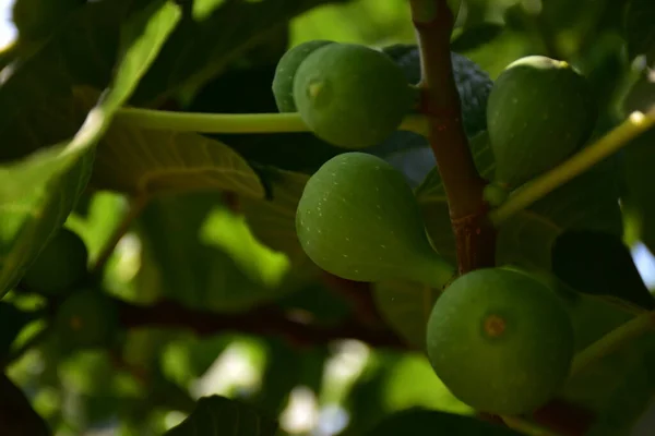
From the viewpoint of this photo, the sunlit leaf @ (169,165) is 0.438 m away.
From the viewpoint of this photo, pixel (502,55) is 0.520 m away.
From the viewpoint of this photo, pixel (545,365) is 0.296 m away.
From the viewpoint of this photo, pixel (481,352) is 0.296 m away.
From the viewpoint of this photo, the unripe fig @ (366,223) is 0.321 m away.
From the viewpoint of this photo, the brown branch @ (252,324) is 0.547 m away.
